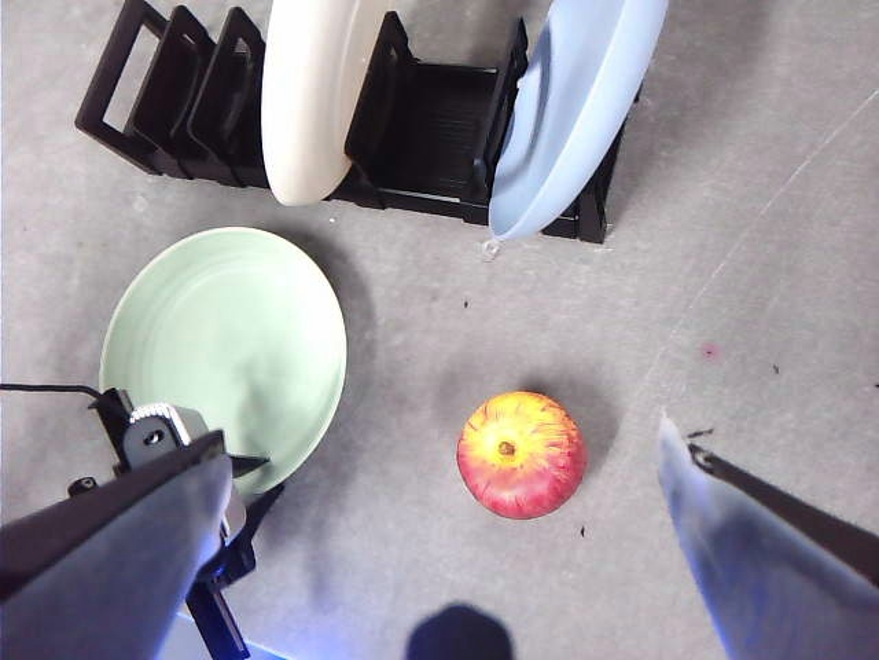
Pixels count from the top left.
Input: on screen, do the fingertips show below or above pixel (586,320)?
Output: Below
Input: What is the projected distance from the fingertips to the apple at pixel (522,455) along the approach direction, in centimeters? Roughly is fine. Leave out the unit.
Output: 17
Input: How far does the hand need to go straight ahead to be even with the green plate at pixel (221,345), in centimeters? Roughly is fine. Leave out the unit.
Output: 32
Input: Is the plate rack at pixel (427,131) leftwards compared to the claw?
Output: Yes
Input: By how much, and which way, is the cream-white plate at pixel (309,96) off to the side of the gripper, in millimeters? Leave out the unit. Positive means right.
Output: -72
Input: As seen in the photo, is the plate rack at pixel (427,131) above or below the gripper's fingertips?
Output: Above
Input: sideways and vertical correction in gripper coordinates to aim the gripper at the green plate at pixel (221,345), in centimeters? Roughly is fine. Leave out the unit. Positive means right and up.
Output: [-17, -11]
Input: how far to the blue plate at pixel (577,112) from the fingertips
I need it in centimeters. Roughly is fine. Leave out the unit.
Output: 19
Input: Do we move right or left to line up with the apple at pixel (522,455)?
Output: right
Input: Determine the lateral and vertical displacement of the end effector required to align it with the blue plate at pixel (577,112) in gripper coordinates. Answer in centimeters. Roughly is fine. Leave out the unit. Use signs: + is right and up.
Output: [6, 6]
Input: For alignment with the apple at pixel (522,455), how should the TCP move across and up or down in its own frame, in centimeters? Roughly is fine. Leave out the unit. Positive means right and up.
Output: [4, -11]
